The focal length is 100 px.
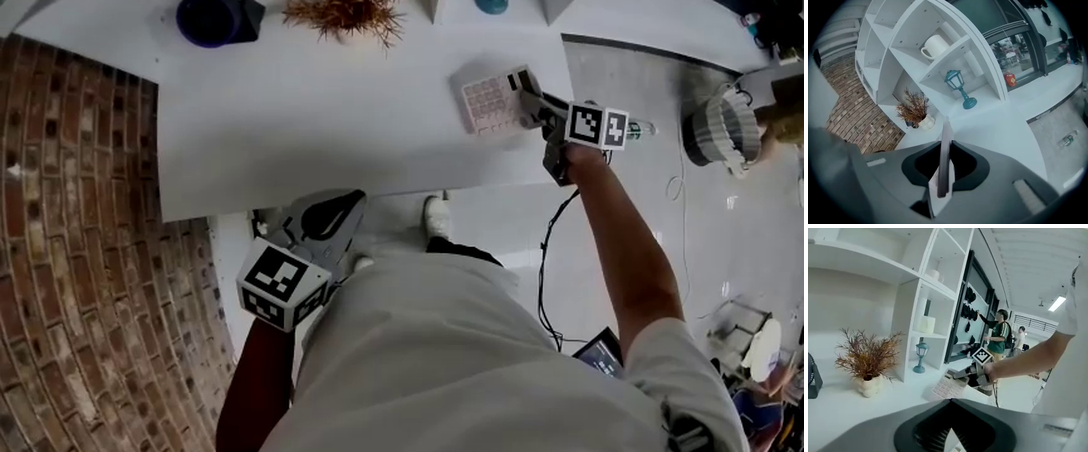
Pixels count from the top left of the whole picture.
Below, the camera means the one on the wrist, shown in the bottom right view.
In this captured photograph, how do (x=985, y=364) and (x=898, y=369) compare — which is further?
(x=898, y=369)

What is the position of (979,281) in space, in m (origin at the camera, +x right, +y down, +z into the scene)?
(0.785, -1.499, 2.350)

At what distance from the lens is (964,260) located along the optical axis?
584mm

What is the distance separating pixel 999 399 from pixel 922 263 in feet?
7.193

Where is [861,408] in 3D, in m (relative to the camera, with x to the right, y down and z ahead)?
(-0.305, 0.231, 0.234)

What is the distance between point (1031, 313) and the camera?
3.790 m

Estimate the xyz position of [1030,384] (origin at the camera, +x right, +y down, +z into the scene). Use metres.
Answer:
(2.784, 1.396, 2.609)

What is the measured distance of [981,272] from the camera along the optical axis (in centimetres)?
222.6

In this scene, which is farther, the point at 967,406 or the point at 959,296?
the point at 959,296

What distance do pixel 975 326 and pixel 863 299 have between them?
2.550m

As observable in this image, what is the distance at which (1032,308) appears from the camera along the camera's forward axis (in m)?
3.739

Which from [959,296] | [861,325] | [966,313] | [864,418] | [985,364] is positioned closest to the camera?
[864,418]

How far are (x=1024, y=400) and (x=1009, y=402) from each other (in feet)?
1.677

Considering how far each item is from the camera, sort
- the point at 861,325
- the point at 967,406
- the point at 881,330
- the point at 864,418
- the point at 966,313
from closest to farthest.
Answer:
1. the point at 967,406
2. the point at 864,418
3. the point at 861,325
4. the point at 881,330
5. the point at 966,313

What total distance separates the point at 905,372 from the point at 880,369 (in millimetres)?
160

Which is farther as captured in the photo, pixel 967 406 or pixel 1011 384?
pixel 1011 384

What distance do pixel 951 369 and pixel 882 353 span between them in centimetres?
30.5

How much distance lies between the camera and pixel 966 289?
5.576 ft

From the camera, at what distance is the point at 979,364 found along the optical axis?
15.60 inches

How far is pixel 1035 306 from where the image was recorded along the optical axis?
339.8 cm

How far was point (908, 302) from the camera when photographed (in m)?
0.443

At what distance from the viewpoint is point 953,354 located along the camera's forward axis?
2216mm

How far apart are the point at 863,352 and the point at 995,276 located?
3099mm
